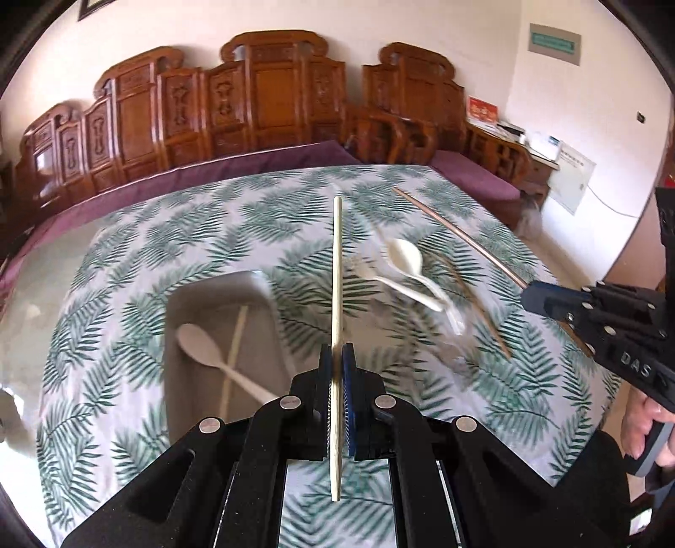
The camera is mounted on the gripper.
Measured in 3D, the distance from point <375, 99> to point <276, 257> is 1210 mm.
For point <500, 317> versus point <492, 184>, closer to the camera is point <500, 317>.
The z-distance from the camera to point <183, 143> is 920 mm.
Straight-line distance, point <500, 317> to point <488, 155>: 1301 mm.
The distance between the lens and point <276, 257> is 378 mm.
